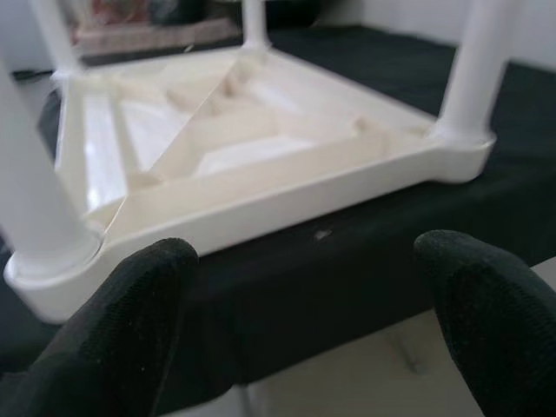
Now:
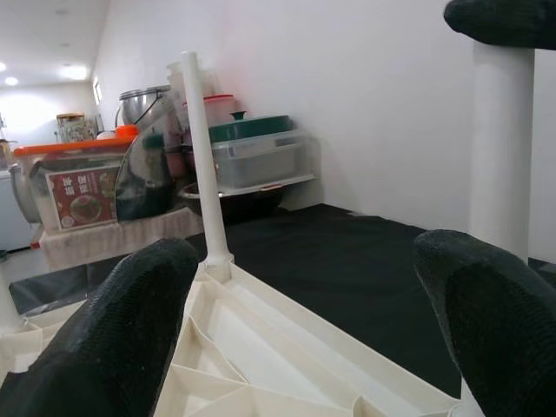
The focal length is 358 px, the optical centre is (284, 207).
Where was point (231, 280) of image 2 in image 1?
[266, 62]
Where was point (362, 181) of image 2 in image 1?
out of view
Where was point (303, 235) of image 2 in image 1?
[337, 45]
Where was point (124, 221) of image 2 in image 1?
[157, 25]
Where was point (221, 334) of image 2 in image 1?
[256, 92]
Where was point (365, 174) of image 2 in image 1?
out of view
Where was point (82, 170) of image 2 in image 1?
out of view
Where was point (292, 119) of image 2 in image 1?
out of view
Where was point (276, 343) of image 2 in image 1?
[304, 98]
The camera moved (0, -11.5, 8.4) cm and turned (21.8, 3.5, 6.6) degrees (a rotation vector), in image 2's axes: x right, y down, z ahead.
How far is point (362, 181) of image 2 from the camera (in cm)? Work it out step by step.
Match in image 1: out of view, so can't triangulate
Depth by eye ≈ 91.2 cm
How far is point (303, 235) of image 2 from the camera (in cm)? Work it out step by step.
Match in image 1: (337, 45)
Lens distortion: small
Corrected for the turn = (337, 45) rotated by (-21.8, -3.5, -6.6) degrees = (301, 188)
Parallax in y = 188 − 235 = -47 px
Pixels from centre = 188 − 207 = -19 px
Depth = (focal length × move down − pixels from centre × move ahead) ÷ parallax = (358 × (-11.5) − (-19) × 8.4) ÷ (-47) = (-4117 − (-159.6)) ÷ (-47) = -3957.4 ÷ (-47) = 84.2 cm
